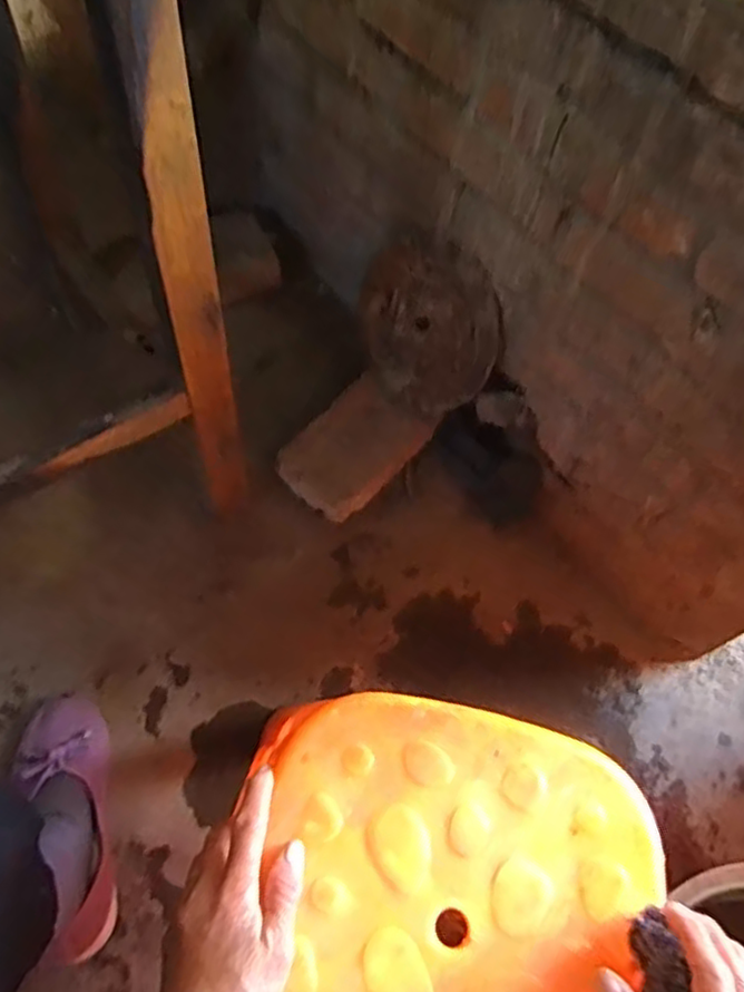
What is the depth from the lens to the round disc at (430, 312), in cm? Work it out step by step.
Opposite edges: (432, 235), (432, 419)
Actual size parallel to the image plane ≈ 20.6 cm
Size in the image = 419 − 235 = 184 px
Focal length ≈ 720 px
Depth = focal length × actual size ÷ size in the image = 720 × 20.6 ÷ 184 = 80.6 cm
